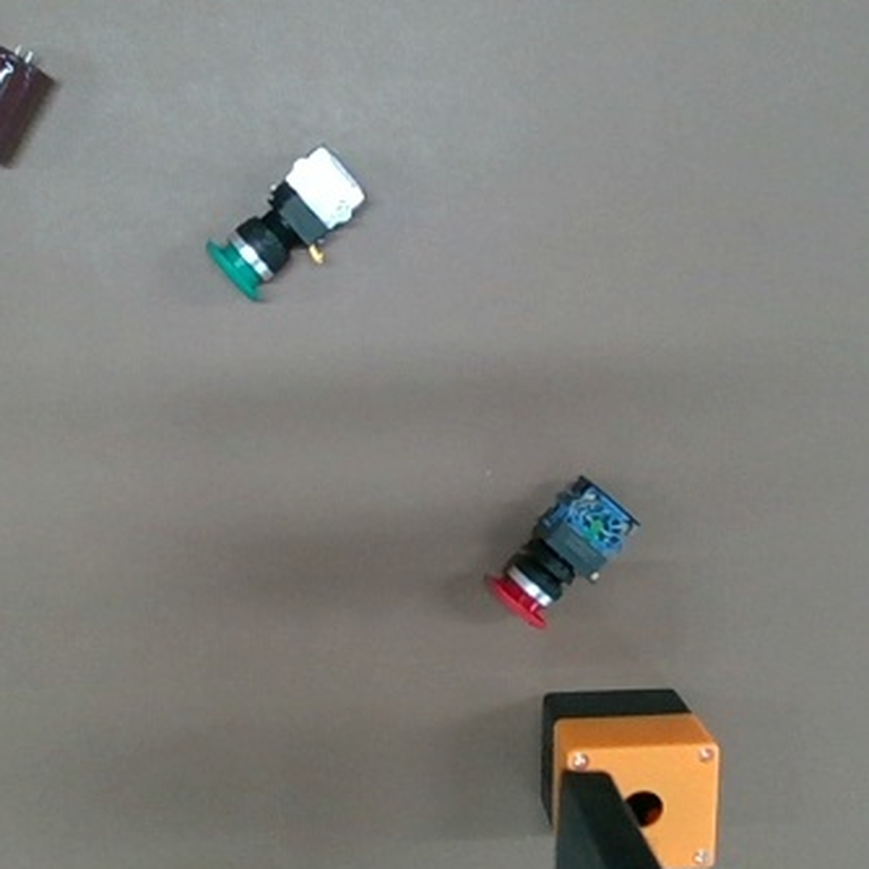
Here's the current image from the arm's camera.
**Question:** Must the jaws be moved left so they line up with the small dark maroon cylinder?
(a) No
(b) Yes
**Answer:** (b)

**Question:** Advance the TCP 20 cm along its approach direction: would it remain short of the small dark maroon cylinder?
(a) No
(b) Yes
**Answer:** (b)

**Question:** In the eye-in-hand camera, how far vertically is the small dark maroon cylinder from the gripper's approach line?
(a) down by 18 cm
(b) up by 18 cm
**Answer:** (b)

